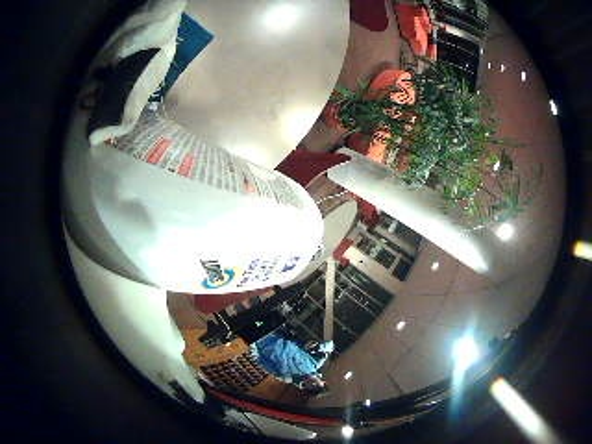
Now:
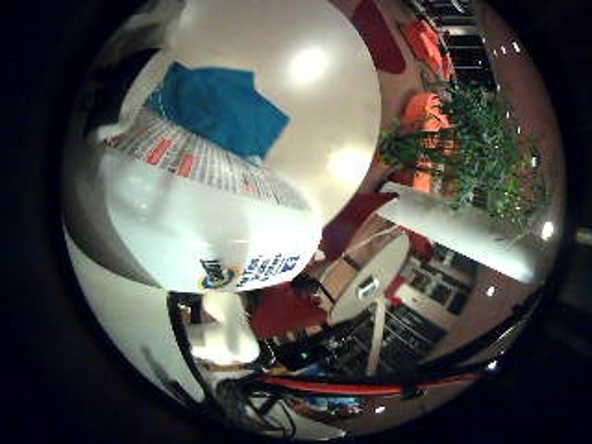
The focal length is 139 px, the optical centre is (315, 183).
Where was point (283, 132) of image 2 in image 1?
[205, 54]
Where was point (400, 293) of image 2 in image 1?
[347, 254]
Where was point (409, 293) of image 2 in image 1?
[356, 254]
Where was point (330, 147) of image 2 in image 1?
[267, 79]
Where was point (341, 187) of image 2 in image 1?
[279, 136]
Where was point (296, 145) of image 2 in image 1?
[219, 71]
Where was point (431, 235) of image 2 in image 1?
[379, 204]
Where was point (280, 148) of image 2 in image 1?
[195, 75]
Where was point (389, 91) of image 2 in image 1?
[361, 56]
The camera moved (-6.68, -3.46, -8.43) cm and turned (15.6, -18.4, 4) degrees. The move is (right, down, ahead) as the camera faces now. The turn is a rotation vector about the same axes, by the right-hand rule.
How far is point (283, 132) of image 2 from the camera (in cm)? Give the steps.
In image 1: (205, 54)
Lens distortion: too large to triangulate
Estimated depth ≈ 33.2 cm
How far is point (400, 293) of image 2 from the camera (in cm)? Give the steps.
In image 1: (347, 254)
Lens distortion: too large to triangulate
Estimated depth ≈ 273.2 cm
